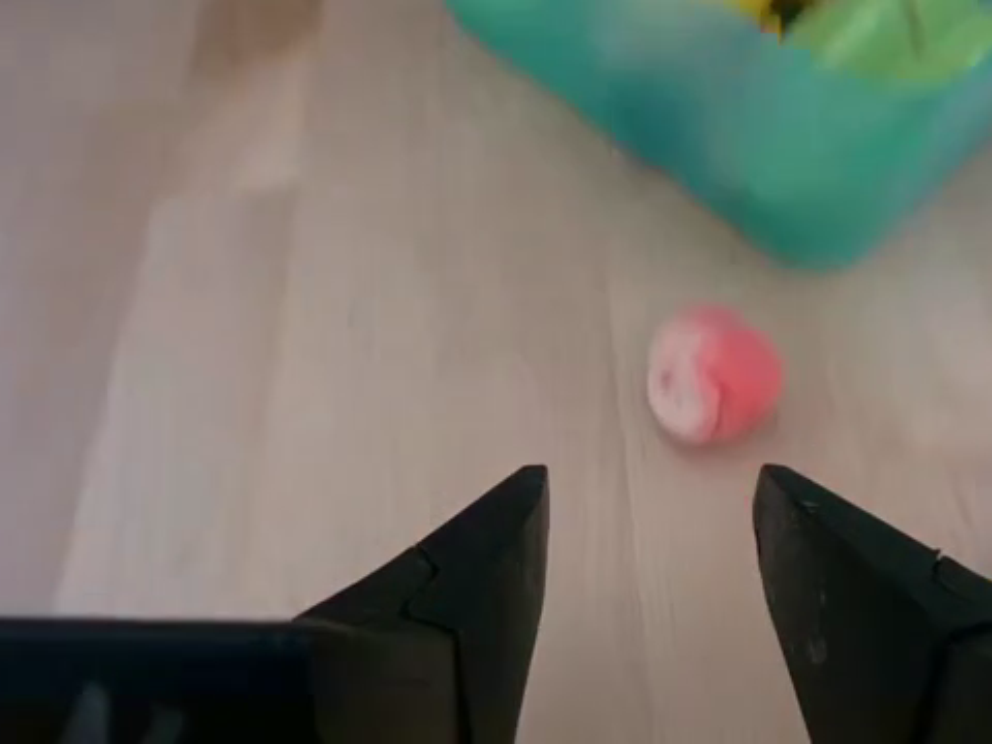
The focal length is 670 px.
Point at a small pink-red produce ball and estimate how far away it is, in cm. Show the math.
Pixel: (714, 362)
Endpoints: (647, 375), (782, 375)
Size in the image = 782 - 647 = 135 px
True size: about 3.0 cm
Depth = focal length * true size / size in the image = 670 * 3.0 / 135 = 14.9 cm
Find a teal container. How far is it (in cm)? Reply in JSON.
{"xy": [811, 143], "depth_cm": 13.2}
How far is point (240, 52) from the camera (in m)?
0.24
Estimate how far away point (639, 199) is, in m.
0.19
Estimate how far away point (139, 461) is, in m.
0.17
